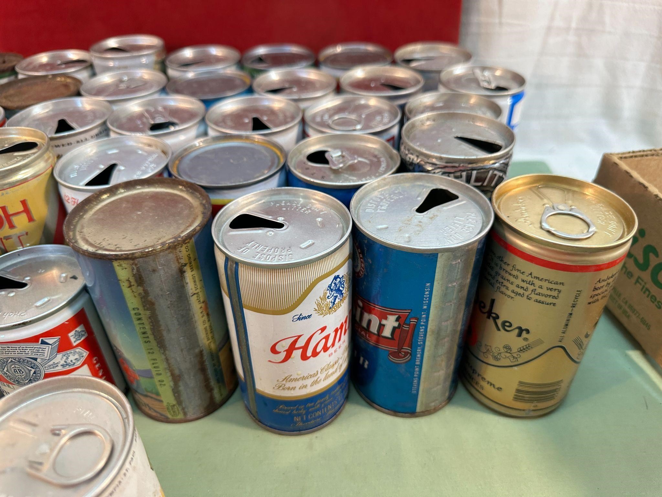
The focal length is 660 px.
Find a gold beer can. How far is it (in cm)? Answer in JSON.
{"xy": [542, 290], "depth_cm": 33.4}
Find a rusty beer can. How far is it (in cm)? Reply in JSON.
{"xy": [157, 293], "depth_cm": 32.9}
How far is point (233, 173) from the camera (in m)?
0.38
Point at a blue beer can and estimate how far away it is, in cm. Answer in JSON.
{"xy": [414, 288], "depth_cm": 33.3}
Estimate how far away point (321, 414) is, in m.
0.38
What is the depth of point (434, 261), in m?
0.32
